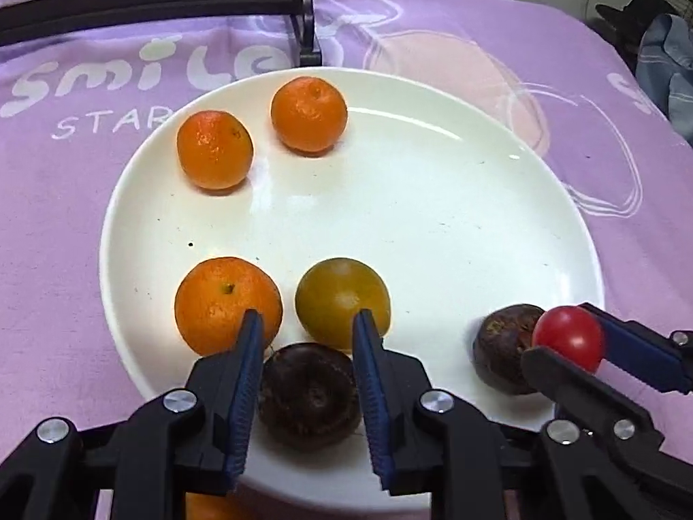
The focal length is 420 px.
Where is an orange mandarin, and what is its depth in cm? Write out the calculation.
Pixel: (228, 303)
Opposite edges: (173, 310), (281, 299)
Size in the image = sqrt((281 - 173)**2 + (310 - 299)**2) = 109 px
Physical size ~ 4.4 cm
Distance from the camera = focal length * physical size / size in the image = 420 * 4.4 / 109 = 17.0 cm
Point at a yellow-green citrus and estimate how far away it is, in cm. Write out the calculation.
Pixel: (342, 300)
Opposite edges: (301, 324), (383, 282)
Size in the image = sqrt((383 - 301)**2 + (324 - 282)**2) = 92 px
Physical size ~ 3.8 cm
Distance from the camera = focal length * physical size / size in the image = 420 * 3.8 / 92 = 17.3 cm
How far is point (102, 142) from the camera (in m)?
0.244
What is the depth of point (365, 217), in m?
0.234
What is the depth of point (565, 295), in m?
0.197
